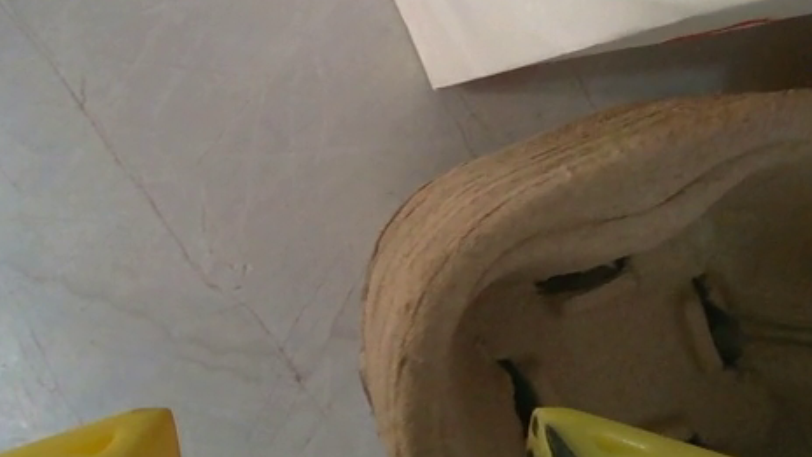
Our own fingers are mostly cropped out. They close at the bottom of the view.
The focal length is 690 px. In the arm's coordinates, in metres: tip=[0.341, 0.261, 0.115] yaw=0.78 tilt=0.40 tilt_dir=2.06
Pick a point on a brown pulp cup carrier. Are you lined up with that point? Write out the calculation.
Brown pulp cup carrier: at (678, 267)
Where the gripper would land: (306, 284)
Error right in the image ~ 0.076 m
Error up in the image ~ 0.013 m
Image right, in the arm's axes = (cos(yaw), sin(yaw)) = (cos(0.78), sin(0.78)) = (0.711, 0.703)
Image up, in the arm's axes = (-sin(yaw), cos(yaw)) = (-0.703, 0.711)
Move = error right * image right + error up * image up = 0.076 * (0.711, 0.703) + 0.013 * (-0.703, 0.711) = (0.045, 0.063) m
Target = tip + move = (0.341, 0.261) + (0.045, 0.063) = (0.386, 0.324) m
Distance to move = sqrt(0.045**2 + 0.063**2) = 0.077 m
Lined up (within 0.02 m)? 0.077 >= 0.02, so no
